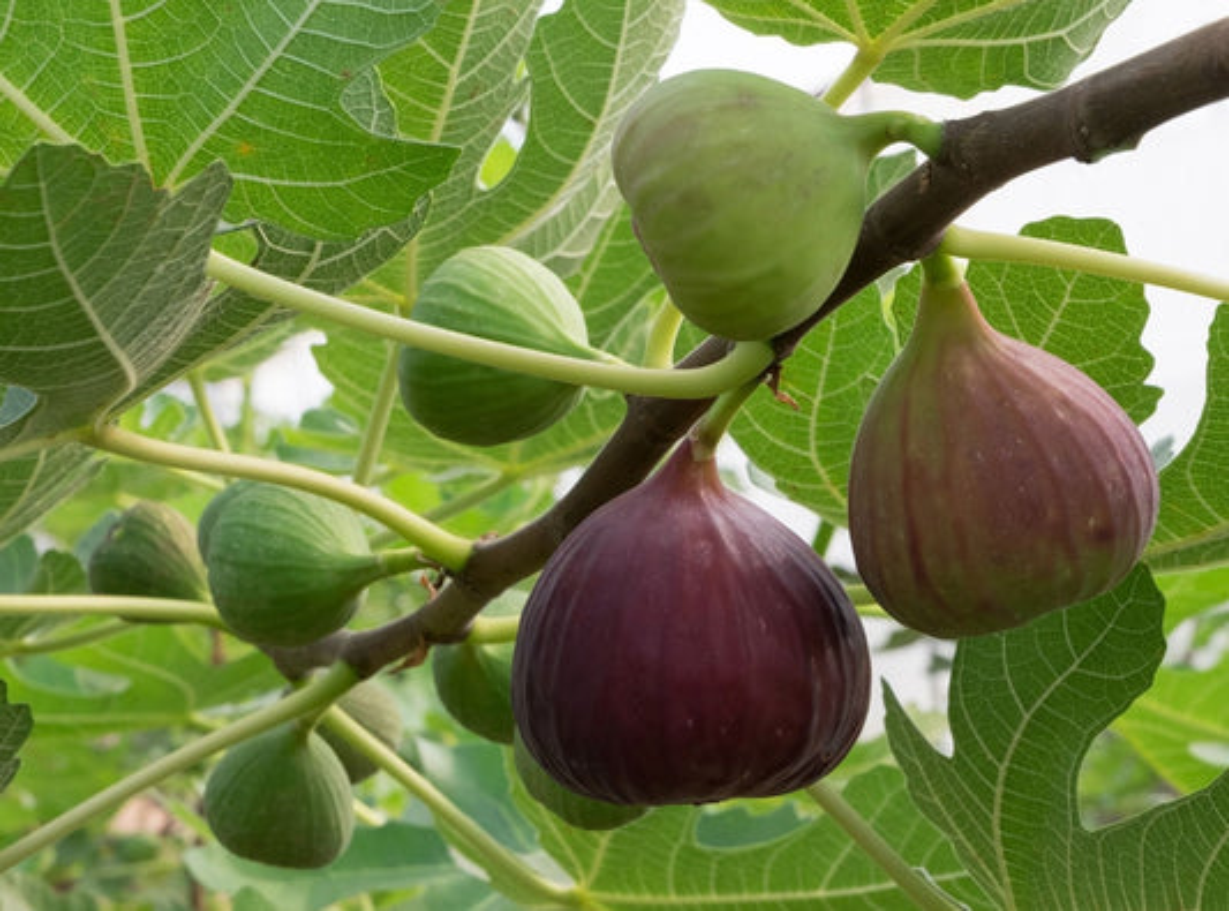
The green fig @ 992,476 — depth? A rough figure will do. -> 384 millimeters.
Distance of the green stem @ 496,349 from the lens? A rough figure will do. -> 418 millimeters.
what is distance of the fig fruit @ 688,649 to the camera
A rough figure will do. -> 390 millimeters.
the depth at the surface at 430,81? A rough figure will do. -> 525 millimeters.
distance camera the surface at 282,38
A rough figure will do. -> 409 millimeters.
What depth does the camera see the surface at 600,621 at? A rough figure will do. -> 397 millimeters.
Estimate how far from the lens the surface at 109,35 is. A rough figure will do. -> 407 millimeters.
